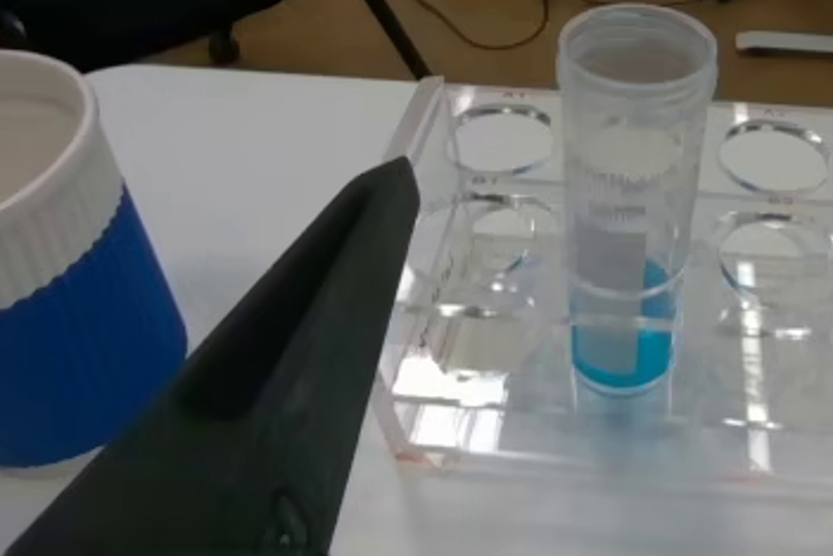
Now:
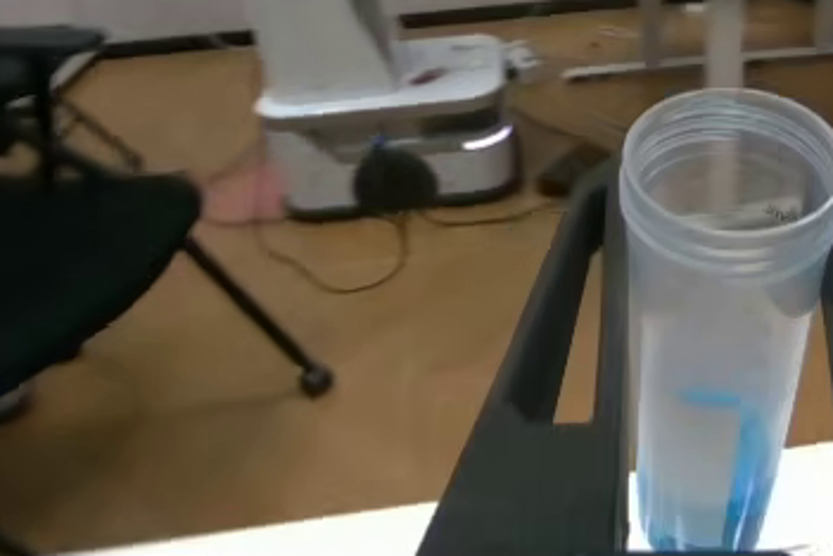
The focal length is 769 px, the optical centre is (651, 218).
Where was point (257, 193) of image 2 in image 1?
out of view
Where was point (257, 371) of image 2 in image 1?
hidden
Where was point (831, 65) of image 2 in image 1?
out of view
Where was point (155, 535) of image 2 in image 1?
hidden
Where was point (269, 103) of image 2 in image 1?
out of view
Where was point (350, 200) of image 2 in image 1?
out of view
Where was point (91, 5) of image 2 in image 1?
out of view
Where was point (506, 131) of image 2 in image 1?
out of view
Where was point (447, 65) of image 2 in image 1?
out of view
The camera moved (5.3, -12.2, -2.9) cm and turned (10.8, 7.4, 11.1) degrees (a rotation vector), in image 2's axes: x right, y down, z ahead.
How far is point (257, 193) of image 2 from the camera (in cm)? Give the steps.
Match in image 1: out of view, so can't triangulate
Depth by eye ~ 199.5 cm
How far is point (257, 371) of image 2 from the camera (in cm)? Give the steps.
Match in image 1: hidden, so can't triangulate
Depth by eye ~ 145.4 cm
